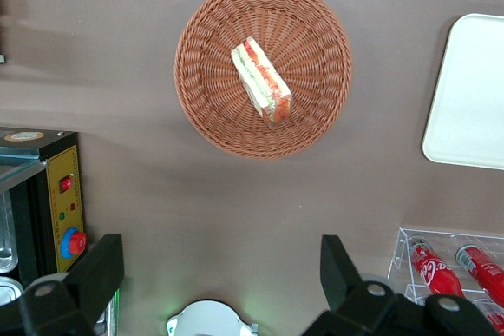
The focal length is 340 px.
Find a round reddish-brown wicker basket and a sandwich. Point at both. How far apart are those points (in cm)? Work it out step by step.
Round reddish-brown wicker basket: pixel (205, 93), depth ≈ 60.6 cm
Sandwich: pixel (261, 82), depth ≈ 50.6 cm
Offset in the image plane ≈ 9.8 cm
Depth offset = 60.6 - 50.6 = 10.0 cm
Total distance = √(offset in the image plane² + depth offset²) = √(9.8² + 10.0²) = 14.0 cm
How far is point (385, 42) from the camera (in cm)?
58.4
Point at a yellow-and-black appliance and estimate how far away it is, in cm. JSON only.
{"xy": [56, 197], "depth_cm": 58.3}
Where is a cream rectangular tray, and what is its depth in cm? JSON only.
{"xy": [482, 93], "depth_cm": 59.6}
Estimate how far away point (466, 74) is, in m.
0.589
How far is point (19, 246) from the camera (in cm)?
57.4
